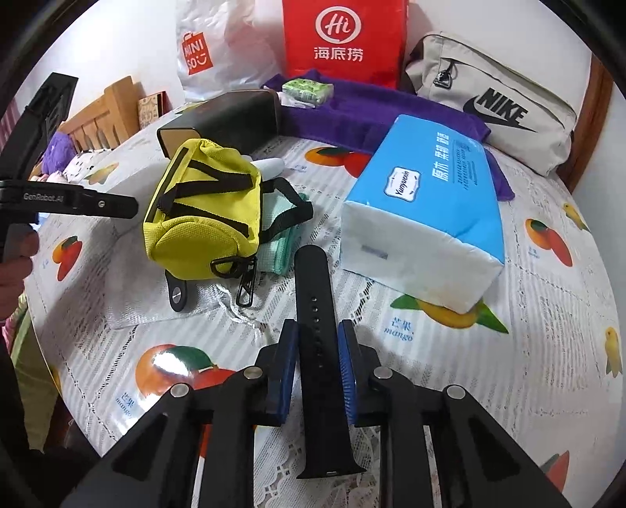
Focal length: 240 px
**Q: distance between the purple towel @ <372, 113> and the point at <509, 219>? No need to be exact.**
about 251 millimetres

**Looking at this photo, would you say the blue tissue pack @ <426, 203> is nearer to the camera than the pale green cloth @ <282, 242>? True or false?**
true

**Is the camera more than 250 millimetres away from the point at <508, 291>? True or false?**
false

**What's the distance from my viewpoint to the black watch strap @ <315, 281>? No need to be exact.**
about 139 millimetres

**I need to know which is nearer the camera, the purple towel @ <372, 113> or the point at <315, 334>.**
the point at <315, 334>

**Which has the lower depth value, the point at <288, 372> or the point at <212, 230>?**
the point at <288, 372>

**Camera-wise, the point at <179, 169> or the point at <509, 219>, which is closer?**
the point at <179, 169>

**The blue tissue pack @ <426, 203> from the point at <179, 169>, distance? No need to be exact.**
about 147 millimetres

